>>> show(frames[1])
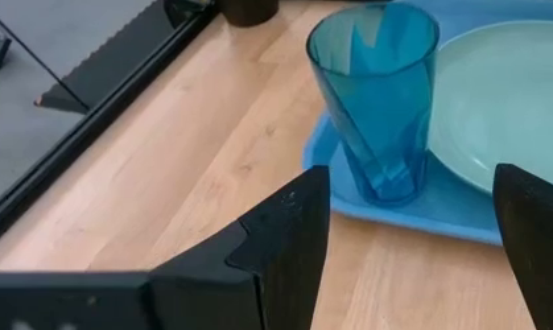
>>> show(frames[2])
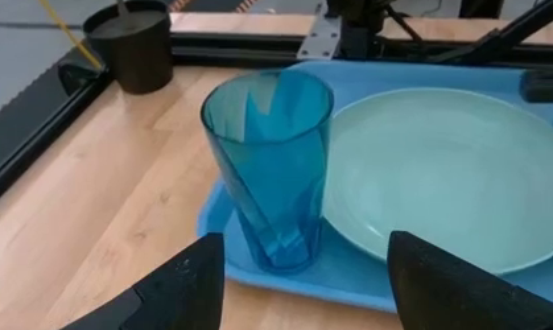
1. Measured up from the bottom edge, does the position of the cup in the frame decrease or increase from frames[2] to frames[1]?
increase
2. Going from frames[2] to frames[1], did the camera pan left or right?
left
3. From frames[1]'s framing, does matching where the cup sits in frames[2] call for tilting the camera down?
no
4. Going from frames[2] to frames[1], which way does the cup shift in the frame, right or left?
right
